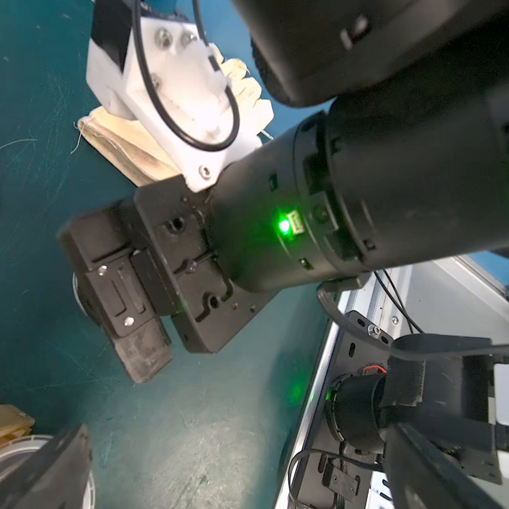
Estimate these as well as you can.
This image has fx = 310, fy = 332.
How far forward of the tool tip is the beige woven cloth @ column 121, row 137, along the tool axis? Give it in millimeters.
approx. 263 mm
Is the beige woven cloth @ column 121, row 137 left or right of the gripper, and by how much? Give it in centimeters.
11.5 cm left
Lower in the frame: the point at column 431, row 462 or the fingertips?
the point at column 431, row 462
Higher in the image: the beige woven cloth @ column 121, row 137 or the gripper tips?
the beige woven cloth @ column 121, row 137
